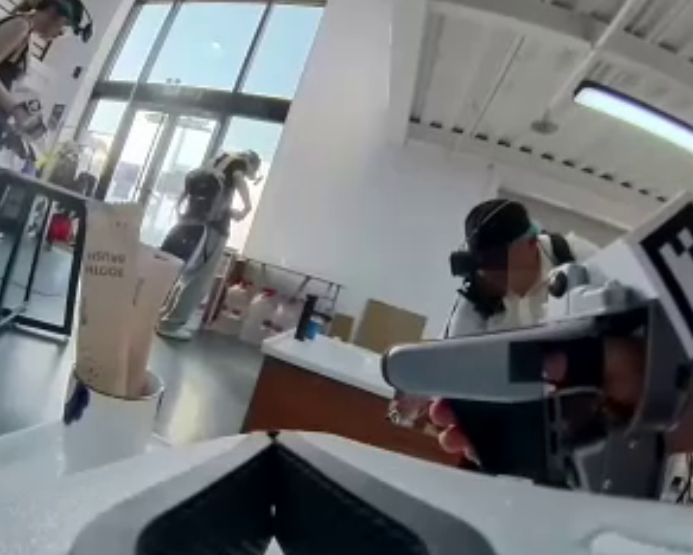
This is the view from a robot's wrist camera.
Q: which is nearer, the point at x=269, y=245 or the point at x=157, y=394
A: The point at x=157, y=394.
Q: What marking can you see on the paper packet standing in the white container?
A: It has the words "TOOTH BRUSH" printed on it, appearing upside down.
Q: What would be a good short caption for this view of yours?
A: People at work in a bright, tall-windowed room
Q: how far away is the cup at x=112, y=413 from the camera in this shot
In meters, please.
A: About 0.22 meters.
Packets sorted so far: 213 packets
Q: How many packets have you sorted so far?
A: 213 packets
Q: Need the farther of the point at x=411, y=335 and the point at x=162, y=22 from the camera.
A: The point at x=162, y=22.
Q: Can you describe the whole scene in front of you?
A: I'm looking across a white surface in a bright room with tall windows and glass doors. A white container holding paper packets stands on the left, and a person wearing dark headgear leans in on the right near a grey gripper-like device. Two more people are standing further back on the left.
Q: camera to the point at x=319, y=34 distance pls
In meters, please.
A: About 3.77 meters.
